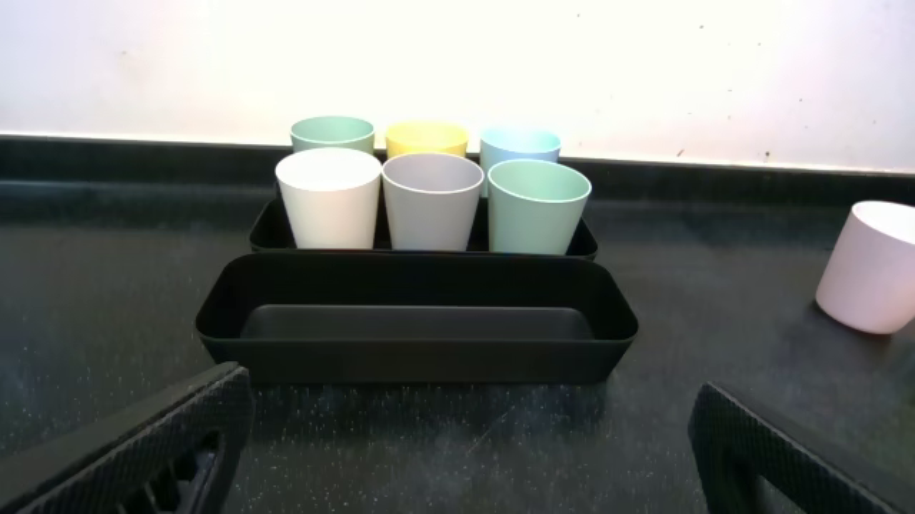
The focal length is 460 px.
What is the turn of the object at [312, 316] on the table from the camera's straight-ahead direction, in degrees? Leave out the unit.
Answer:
82
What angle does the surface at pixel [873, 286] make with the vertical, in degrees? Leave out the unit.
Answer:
9
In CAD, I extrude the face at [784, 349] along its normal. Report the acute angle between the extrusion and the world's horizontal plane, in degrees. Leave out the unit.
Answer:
90
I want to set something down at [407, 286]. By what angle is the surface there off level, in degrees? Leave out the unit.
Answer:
89
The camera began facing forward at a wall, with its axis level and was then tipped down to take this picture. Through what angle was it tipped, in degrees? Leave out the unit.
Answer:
33
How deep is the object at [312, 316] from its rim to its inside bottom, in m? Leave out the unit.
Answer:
0.043
